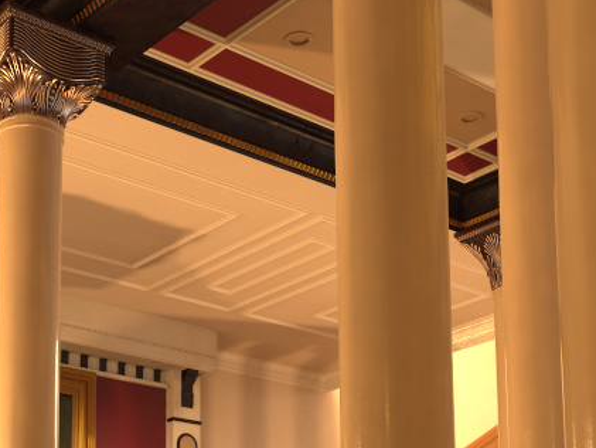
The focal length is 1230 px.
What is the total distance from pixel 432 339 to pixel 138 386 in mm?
9604

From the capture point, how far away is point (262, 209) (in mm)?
10573

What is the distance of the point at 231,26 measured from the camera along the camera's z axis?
784 centimetres

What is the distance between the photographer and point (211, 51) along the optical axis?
317 inches

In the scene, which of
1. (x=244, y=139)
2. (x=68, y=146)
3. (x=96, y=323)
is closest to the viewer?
(x=244, y=139)

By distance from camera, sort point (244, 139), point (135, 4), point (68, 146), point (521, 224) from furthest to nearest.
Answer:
1. point (68, 146)
2. point (244, 139)
3. point (135, 4)
4. point (521, 224)

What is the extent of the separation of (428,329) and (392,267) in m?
0.22

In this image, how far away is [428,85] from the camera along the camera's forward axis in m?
4.04

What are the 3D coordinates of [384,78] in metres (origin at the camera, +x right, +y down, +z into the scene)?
(0.25, -0.42, 4.01)

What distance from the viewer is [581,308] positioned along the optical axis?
316 cm

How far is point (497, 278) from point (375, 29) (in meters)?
5.92

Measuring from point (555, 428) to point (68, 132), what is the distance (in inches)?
228

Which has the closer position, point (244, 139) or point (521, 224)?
point (521, 224)

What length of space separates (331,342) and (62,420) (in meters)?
3.30

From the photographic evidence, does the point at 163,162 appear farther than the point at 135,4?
Yes

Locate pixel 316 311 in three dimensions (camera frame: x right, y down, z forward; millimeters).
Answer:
(190, 890, 12984)

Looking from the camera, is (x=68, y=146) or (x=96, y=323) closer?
(x=68, y=146)

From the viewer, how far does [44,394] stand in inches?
255

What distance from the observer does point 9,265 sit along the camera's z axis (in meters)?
6.70

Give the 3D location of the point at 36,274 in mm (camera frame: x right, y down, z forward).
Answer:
(-1396, 264, 6683)

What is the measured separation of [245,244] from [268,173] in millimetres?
1433

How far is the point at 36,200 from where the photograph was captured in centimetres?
684

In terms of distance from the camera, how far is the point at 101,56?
728 cm
